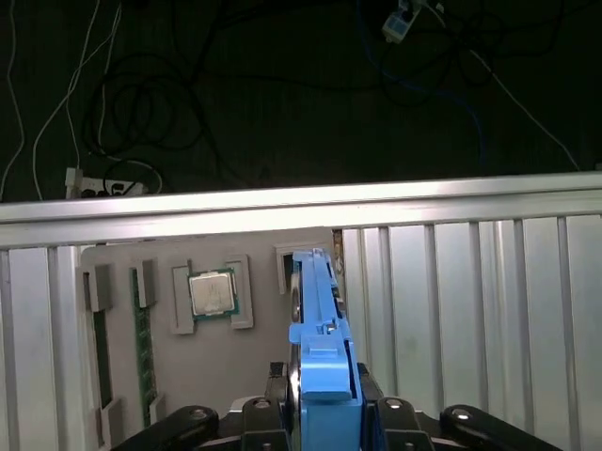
distance from the green memory stick at (144, 349) to the slatted metal desk at (451, 311) is roughly 10 in
Looking through the camera, the grey tray at (189, 377) is about 12 in away.
Straight-line distance, the grey tray at (189, 377) to the processor chip at (212, 294): 3 in.
As far as I can tell, the slatted metal desk at (451, 311) is 13 in from the camera.
